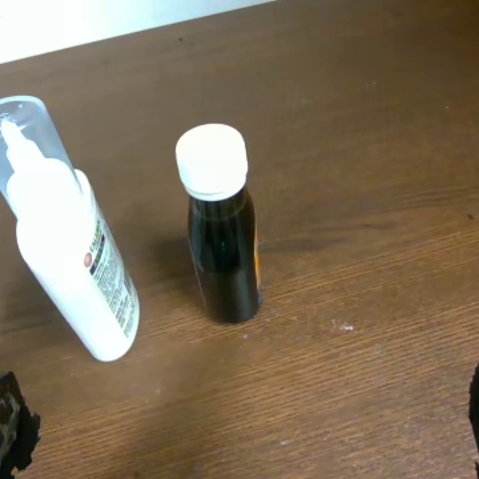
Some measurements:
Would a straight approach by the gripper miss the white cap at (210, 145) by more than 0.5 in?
yes
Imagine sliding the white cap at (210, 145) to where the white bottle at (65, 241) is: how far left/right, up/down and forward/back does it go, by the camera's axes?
left by 2.4 in, then down by 1.6 in, then back by 0.1 in
